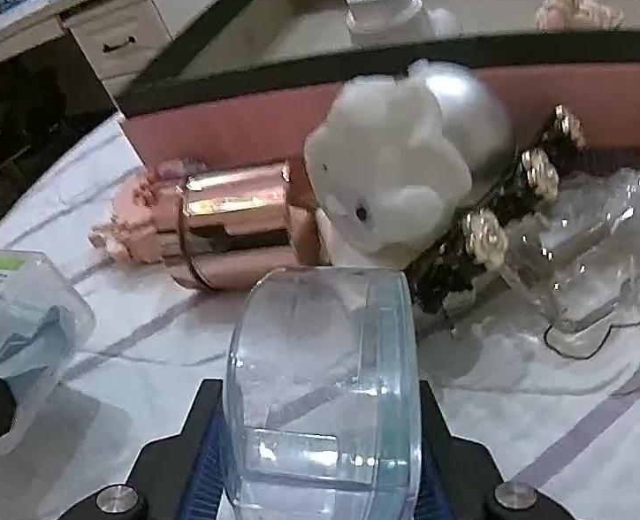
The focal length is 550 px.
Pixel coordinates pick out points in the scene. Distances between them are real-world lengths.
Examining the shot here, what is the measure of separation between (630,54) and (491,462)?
14.4cm

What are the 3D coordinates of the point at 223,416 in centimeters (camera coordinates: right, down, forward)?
(-1.8, 3.0, 9.9)

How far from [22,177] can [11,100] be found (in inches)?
11.78

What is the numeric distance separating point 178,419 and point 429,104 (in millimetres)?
122

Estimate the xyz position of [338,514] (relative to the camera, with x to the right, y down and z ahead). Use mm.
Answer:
(3, 46, 90)

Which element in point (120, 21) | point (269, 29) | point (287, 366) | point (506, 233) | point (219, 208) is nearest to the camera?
point (287, 366)

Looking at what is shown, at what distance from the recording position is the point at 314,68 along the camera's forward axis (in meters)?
0.202

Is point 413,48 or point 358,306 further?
point 413,48

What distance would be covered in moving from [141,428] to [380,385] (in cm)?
10.5

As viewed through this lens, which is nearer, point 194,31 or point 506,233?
point 506,233

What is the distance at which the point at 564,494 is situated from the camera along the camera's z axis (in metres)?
0.115

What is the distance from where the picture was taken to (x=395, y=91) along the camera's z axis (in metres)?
0.141

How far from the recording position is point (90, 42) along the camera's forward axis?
1.201 meters

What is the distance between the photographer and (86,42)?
3.955 feet

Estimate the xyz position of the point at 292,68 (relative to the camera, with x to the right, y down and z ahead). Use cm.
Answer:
(-1.1, -7.5, 20.6)

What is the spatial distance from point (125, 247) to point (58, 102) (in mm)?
1898

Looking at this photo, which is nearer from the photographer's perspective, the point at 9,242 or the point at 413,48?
the point at 413,48

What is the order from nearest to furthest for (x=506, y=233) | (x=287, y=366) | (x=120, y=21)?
1. (x=287, y=366)
2. (x=506, y=233)
3. (x=120, y=21)

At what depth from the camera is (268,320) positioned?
0.369 feet

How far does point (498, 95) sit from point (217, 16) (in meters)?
0.203

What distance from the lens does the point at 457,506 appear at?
75 millimetres

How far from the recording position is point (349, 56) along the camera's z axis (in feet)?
0.637

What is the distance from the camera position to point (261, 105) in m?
0.220
